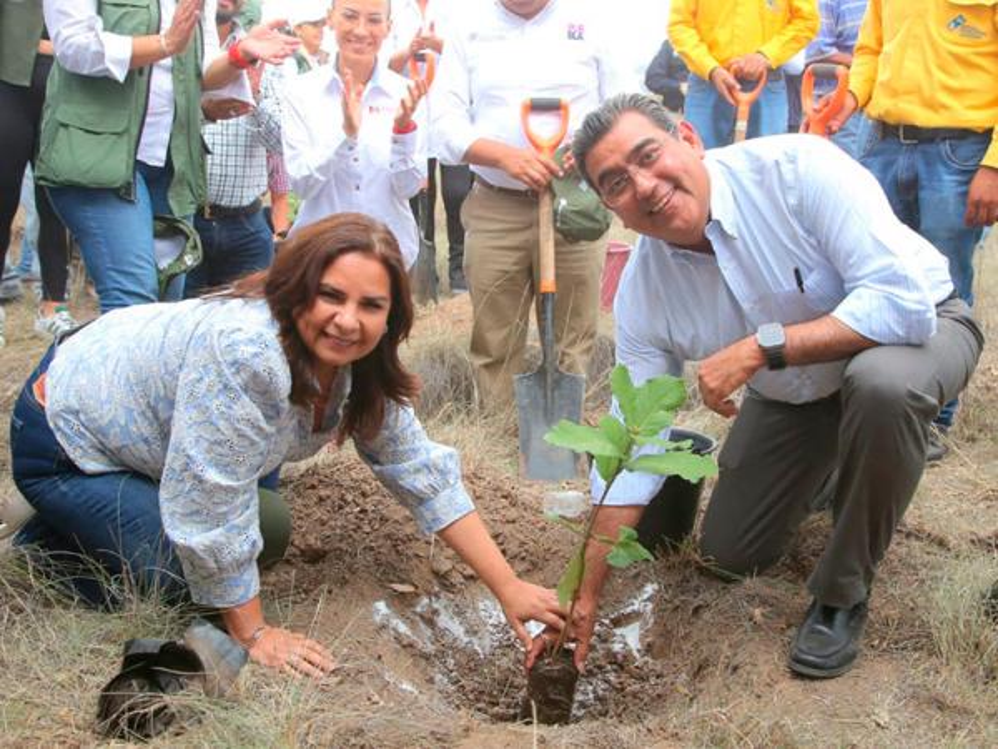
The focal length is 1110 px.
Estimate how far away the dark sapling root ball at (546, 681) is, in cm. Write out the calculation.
Opposite edges: (560, 646), (547, 725)
True size ≈ 20.2 cm
Size in the image = √((560 − 547)² + (725 − 646)²) = 80 px
Distance from the camera = focal length × true size / size in the image = 1110 × 20.2 / 80 = 280.3 cm
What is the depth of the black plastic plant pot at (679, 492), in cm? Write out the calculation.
Opposite edges: (698, 432), (654, 554)
True size ≈ 38.7 cm
Size in the image = √((698 − 654)² + (554 − 432)²) = 130 px
Distance from the camera = focal length × true size / size in the image = 1110 × 38.7 / 130 = 330.4 cm
